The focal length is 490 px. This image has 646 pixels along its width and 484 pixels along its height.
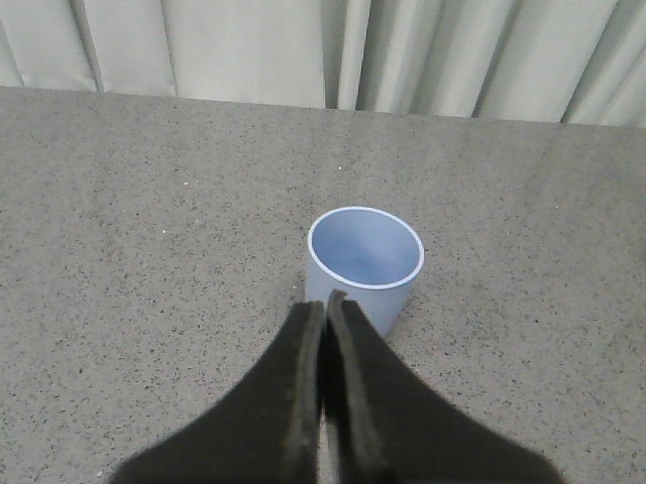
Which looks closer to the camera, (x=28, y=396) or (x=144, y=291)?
(x=28, y=396)

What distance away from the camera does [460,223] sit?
52.4cm

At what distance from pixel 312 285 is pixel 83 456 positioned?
176 mm

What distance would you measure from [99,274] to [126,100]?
290 mm

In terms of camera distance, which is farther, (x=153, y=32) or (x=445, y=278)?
(x=153, y=32)

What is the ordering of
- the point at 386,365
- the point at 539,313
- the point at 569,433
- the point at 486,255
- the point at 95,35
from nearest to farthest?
the point at 386,365, the point at 569,433, the point at 539,313, the point at 486,255, the point at 95,35

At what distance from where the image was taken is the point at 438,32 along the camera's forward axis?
0.657 metres

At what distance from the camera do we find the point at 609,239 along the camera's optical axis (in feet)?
1.754

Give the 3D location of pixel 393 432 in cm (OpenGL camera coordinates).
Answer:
(0.9, -2.8, -6.7)

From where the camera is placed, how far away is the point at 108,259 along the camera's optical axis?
42.8 centimetres

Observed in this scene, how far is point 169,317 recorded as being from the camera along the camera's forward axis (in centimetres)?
39.2

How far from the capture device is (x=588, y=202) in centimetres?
58.3

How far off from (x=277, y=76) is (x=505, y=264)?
0.359 m

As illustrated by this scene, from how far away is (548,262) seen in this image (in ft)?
1.625

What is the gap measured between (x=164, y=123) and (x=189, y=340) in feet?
1.023

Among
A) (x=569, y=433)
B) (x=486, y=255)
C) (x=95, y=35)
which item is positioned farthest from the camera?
(x=95, y=35)

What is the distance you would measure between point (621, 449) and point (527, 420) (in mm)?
67

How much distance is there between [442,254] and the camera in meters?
0.485

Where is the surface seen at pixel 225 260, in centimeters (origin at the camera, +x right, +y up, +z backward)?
(-8.8, -3.7, -44.4)

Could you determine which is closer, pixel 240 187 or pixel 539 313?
pixel 539 313

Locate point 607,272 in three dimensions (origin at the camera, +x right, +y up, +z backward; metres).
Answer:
(0.281, -0.053, -0.495)

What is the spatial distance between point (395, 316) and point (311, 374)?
0.885 ft

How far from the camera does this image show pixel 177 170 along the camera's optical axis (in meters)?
0.530
